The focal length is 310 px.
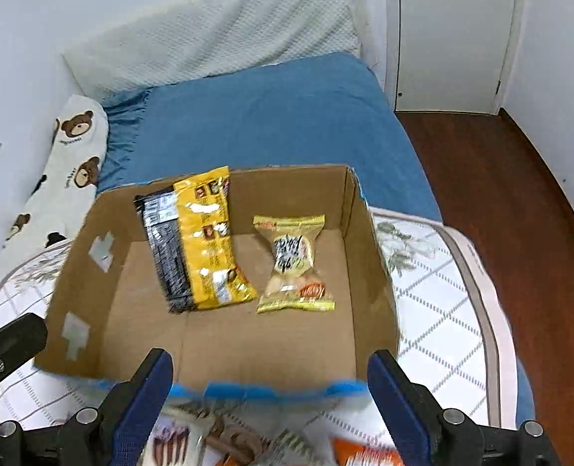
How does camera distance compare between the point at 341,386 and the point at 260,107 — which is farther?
the point at 260,107

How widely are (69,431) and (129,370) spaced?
306mm

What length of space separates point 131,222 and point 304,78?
111.9 cm

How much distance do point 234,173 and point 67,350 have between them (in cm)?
28.5

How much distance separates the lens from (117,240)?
398mm

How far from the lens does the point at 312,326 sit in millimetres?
333

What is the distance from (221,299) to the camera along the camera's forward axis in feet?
1.12

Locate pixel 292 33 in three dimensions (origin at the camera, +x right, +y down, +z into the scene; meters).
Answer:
(0.042, -0.992, 1.290)

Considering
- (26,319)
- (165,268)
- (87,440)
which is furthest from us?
(165,268)

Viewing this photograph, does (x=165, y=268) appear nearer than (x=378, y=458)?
No

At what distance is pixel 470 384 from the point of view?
0.27 m

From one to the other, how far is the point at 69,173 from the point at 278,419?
1.26 metres

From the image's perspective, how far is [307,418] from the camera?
0.28m

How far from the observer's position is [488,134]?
162.1 centimetres

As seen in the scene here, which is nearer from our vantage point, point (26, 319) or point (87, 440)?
point (87, 440)

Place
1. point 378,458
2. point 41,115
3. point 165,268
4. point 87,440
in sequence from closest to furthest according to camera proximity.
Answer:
point 87,440 → point 378,458 → point 165,268 → point 41,115

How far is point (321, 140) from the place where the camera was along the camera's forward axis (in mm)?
996

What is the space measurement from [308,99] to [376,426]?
3.757ft

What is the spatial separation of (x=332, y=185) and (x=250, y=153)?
695mm

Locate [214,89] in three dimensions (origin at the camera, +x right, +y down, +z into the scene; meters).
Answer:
(-0.325, -0.680, 1.300)

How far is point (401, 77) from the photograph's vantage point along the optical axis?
1.60m

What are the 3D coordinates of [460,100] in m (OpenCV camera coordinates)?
(1.170, -0.928, 1.699)

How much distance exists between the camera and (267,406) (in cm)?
28.5
